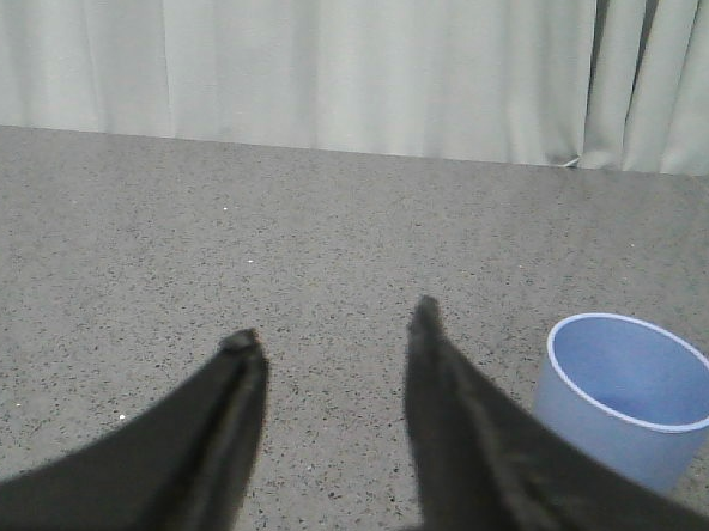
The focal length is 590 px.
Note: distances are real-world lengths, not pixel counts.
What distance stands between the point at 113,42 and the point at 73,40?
4.8cm

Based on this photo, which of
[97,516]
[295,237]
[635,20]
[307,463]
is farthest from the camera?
[635,20]

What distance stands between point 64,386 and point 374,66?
50.5cm

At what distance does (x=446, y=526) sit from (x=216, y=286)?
1.350 feet

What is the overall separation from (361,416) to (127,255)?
0.267m

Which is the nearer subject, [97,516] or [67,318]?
[97,516]

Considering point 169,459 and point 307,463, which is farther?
point 307,463

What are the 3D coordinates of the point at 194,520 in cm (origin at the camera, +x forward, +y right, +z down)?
(7.7, -2.0, 3.3)

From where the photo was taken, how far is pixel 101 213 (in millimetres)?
576

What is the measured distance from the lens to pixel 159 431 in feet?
0.264

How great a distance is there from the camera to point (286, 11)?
0.666 meters

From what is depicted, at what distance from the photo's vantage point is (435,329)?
11.6cm

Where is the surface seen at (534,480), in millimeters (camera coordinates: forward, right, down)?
(72, 22, 26)

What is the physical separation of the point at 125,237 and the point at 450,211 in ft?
1.094

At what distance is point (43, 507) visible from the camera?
2.44 inches

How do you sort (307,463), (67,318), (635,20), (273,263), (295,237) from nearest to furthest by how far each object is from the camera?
(307,463) → (67,318) → (273,263) → (295,237) → (635,20)

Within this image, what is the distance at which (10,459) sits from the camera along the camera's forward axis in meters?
0.335

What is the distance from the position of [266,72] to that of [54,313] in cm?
39.2

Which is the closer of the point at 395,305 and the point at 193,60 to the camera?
the point at 395,305

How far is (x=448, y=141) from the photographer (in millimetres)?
757

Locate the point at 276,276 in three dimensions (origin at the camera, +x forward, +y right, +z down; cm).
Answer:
(50.6, -6.8, 1.0)

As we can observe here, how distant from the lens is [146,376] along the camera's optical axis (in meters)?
0.397

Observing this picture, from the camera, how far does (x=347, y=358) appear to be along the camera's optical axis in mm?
427
